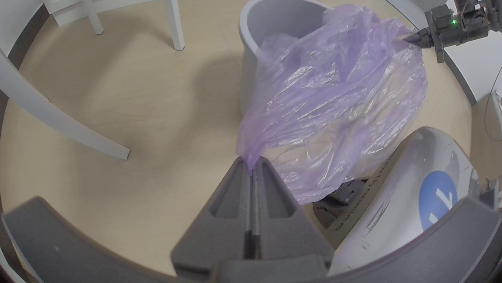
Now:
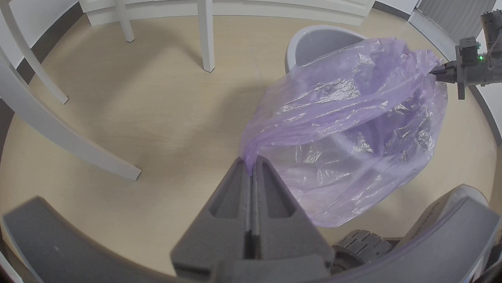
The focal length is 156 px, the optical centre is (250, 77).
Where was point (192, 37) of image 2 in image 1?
[161, 21]
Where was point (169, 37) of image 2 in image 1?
[138, 23]
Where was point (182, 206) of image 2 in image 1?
[172, 174]
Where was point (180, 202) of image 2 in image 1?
[170, 171]
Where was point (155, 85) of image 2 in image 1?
[131, 70]
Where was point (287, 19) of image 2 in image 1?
out of view
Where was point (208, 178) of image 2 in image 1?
[191, 144]
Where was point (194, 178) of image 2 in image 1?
[179, 147]
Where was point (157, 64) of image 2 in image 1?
[130, 51]
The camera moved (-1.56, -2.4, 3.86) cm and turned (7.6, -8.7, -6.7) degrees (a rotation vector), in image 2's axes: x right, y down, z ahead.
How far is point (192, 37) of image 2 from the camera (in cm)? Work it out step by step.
In image 1: (161, 21)
Lens distortion: too large to triangulate
Depth ≈ 56.5 cm
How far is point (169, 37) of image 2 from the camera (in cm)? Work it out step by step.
In image 1: (138, 23)
Lens distortion: too large to triangulate
Depth ≈ 55.3 cm
